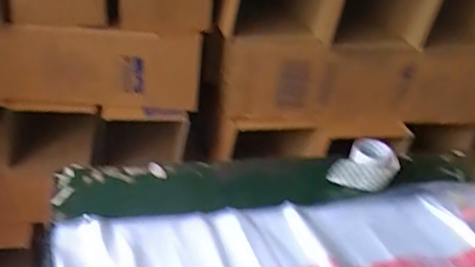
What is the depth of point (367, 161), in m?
1.013
